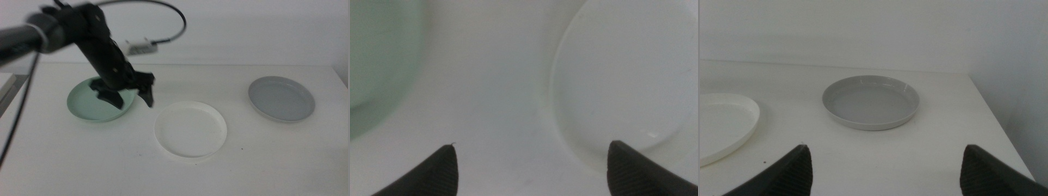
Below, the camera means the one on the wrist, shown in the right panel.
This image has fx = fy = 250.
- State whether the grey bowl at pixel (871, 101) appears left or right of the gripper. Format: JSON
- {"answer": "left"}
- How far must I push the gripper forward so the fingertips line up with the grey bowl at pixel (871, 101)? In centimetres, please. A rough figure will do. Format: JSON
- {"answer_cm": 35}
